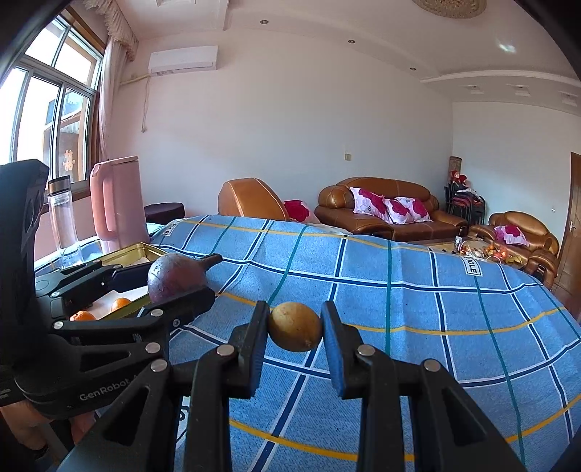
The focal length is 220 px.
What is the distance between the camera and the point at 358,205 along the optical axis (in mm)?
2325

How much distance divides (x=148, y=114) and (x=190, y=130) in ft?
1.91

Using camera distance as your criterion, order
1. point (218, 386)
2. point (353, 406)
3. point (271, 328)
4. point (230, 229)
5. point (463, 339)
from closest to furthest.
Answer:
1. point (218, 386)
2. point (271, 328)
3. point (353, 406)
4. point (463, 339)
5. point (230, 229)

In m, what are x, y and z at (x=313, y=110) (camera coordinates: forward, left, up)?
(2.358, -0.260, 1.725)

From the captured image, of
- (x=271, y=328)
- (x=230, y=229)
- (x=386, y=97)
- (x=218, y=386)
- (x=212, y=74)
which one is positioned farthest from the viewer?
(x=386, y=97)

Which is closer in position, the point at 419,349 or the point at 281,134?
the point at 419,349

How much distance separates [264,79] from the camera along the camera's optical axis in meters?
2.04

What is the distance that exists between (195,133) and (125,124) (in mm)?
912

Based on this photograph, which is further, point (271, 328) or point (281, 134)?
point (281, 134)

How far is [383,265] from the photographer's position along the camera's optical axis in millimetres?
319

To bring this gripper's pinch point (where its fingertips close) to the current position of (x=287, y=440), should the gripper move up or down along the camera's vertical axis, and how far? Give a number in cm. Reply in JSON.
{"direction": "down", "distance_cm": 10.5}

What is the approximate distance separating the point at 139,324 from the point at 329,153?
9.466ft

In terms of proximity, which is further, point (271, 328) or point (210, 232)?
point (210, 232)

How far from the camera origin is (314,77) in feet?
7.17

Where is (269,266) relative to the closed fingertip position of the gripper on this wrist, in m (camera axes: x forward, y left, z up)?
(0.230, 0.038, 0.009)

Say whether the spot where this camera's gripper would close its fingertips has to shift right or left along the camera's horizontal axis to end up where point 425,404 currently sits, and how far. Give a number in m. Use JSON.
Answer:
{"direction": "right", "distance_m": 0.039}

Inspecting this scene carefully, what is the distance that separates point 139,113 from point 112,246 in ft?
7.85

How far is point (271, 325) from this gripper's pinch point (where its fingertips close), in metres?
0.02

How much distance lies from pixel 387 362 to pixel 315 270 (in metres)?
0.27

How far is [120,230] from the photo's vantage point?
0.39 metres

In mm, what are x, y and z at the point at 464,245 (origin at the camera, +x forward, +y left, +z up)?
(1377, -1349, 34)

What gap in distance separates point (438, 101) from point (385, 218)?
3042 mm

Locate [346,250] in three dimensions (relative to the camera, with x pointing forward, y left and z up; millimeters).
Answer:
(344, -84, -1)

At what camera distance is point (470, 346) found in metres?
0.18

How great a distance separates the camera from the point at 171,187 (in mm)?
2175

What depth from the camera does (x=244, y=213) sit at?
125.9cm

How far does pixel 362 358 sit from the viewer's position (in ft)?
0.23
